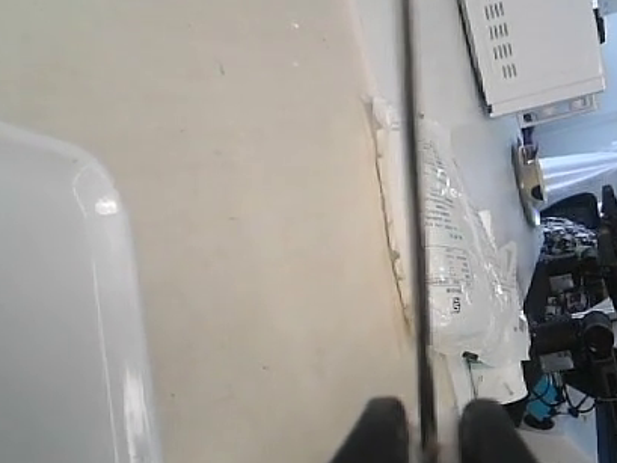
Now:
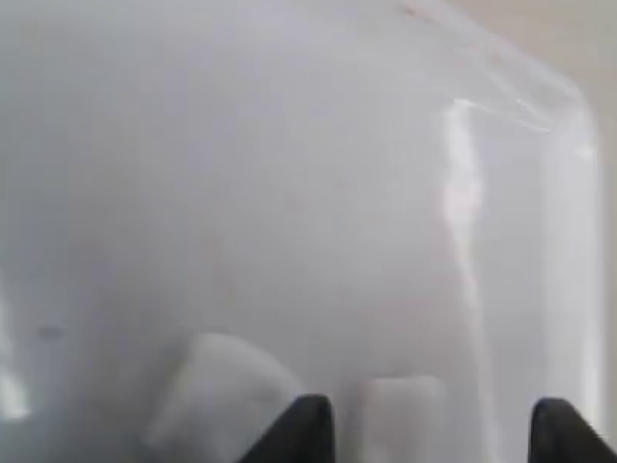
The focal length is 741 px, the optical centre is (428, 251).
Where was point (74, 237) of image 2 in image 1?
out of view
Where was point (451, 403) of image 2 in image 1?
out of view
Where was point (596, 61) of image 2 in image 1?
[137, 135]
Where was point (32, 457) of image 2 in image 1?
out of view
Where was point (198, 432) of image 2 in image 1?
out of view
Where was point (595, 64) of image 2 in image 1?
[134, 137]
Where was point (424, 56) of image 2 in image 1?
out of view
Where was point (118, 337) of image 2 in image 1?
out of view
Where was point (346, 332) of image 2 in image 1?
out of view
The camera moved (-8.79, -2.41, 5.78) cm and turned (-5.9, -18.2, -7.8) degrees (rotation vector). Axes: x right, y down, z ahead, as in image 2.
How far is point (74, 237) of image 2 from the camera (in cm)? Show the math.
Match in image 1: out of view, so can't triangulate
Estimated depth ≈ 12.2 cm
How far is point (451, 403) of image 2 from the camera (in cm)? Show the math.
Match in image 1: out of view, so can't triangulate
Estimated depth ≈ 21.4 cm
